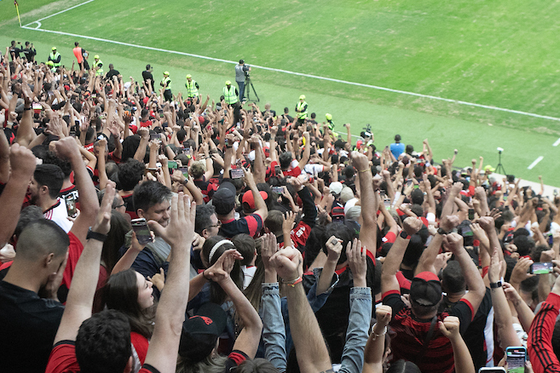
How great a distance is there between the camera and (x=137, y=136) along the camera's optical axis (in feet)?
35.3

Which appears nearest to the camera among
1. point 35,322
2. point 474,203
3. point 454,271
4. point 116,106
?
point 35,322

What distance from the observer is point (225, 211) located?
706 cm

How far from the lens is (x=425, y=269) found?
6.14m

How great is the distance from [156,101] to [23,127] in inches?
524

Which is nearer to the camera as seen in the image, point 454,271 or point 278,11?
point 454,271

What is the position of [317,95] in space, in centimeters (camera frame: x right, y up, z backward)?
(118, 285, -2579)

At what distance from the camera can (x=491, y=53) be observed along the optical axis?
27.1 m

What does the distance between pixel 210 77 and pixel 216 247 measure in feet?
76.5

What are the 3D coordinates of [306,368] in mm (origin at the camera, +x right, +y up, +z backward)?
(140, -961, -4325)

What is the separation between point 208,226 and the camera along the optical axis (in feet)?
21.6

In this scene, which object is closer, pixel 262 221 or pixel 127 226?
pixel 127 226

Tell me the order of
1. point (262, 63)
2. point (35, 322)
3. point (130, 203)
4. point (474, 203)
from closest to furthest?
point (35, 322)
point (130, 203)
point (474, 203)
point (262, 63)

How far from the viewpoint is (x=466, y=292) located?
5.61 m

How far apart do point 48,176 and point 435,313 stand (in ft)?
10.3

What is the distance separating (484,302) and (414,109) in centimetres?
1897

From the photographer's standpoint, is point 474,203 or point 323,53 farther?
point 323,53

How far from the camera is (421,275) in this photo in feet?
18.7

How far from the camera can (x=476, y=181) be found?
1605 cm

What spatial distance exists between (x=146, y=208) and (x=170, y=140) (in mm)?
8500

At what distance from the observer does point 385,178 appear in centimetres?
1138

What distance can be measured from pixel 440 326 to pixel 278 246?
1.80 meters

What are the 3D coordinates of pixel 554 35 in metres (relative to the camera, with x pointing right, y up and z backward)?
(9.35, 5.15, -27.71)
